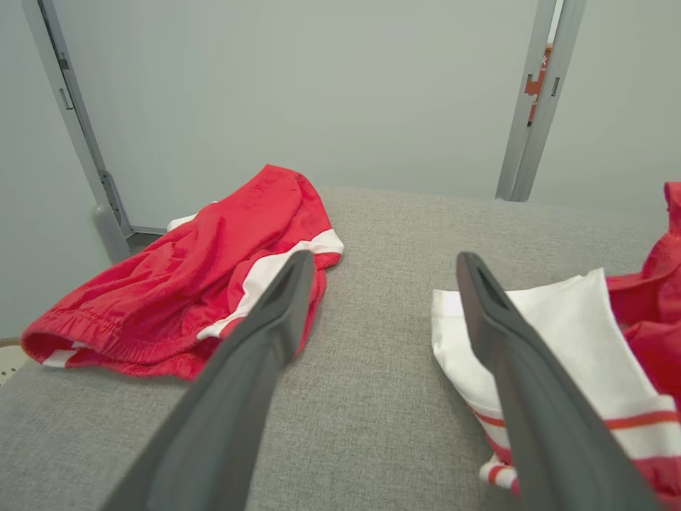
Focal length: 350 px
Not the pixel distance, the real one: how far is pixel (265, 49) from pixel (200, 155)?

29.1cm

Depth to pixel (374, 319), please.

26.4cm

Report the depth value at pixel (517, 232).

36.3cm

